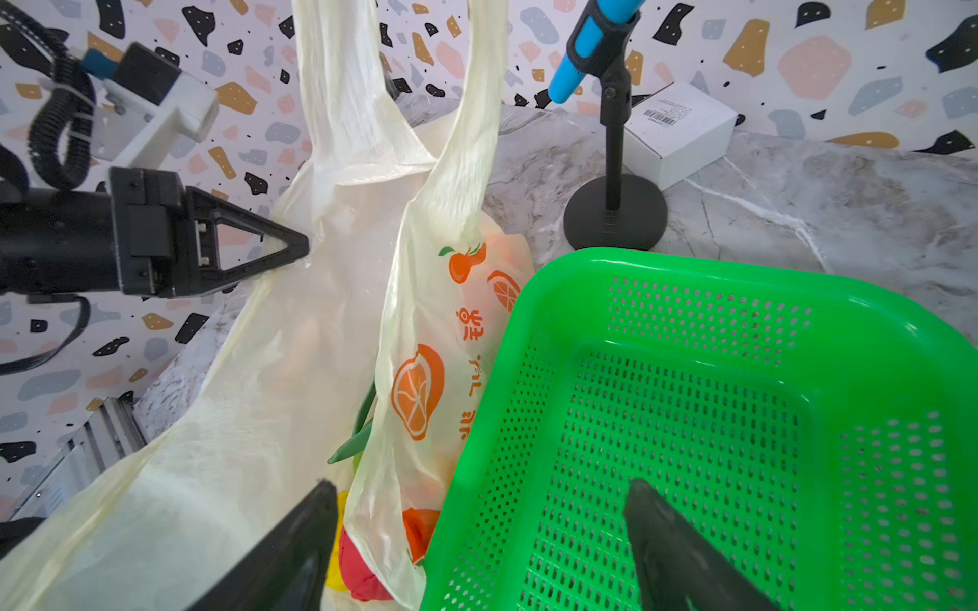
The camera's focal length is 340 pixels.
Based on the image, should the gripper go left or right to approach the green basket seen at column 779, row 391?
Right
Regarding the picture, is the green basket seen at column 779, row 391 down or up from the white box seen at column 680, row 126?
Down
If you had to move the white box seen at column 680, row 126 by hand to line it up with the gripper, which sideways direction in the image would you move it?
Left
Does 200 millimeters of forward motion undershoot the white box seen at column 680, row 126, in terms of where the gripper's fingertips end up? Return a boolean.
True
